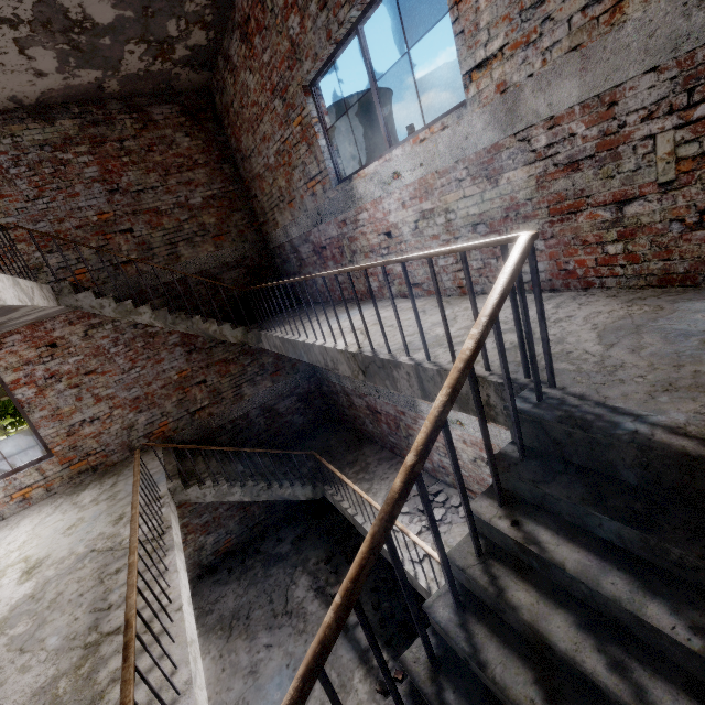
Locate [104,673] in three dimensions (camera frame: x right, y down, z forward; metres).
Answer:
(-2.20, 2.85, 3.13)

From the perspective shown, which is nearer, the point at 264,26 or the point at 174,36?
the point at 264,26

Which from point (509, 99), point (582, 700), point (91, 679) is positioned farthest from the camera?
point (91, 679)

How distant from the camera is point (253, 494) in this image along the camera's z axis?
6629mm

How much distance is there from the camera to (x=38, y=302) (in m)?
3.89

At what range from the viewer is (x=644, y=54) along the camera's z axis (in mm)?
2148

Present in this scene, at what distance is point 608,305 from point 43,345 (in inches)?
346

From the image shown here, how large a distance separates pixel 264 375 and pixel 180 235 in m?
3.71

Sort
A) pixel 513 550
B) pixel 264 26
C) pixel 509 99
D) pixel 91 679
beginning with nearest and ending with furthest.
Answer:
pixel 513 550 → pixel 509 99 → pixel 91 679 → pixel 264 26

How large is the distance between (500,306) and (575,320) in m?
1.43

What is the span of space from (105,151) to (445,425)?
8.62 m

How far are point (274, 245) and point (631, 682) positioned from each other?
27.7ft

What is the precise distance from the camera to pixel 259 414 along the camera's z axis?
8992mm

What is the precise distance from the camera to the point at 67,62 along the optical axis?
219 inches

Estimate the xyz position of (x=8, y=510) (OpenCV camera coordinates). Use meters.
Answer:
(-6.55, 3.01, 6.70)

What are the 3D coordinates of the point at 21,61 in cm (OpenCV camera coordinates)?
(-492, -433, 523)

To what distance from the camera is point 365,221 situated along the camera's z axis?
5.09 metres

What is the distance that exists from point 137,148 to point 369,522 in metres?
8.51

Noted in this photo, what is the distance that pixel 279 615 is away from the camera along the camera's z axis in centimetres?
699

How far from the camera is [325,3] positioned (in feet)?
13.2

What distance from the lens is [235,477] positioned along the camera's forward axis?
22.1 ft

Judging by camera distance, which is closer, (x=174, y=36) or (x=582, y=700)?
(x=582, y=700)
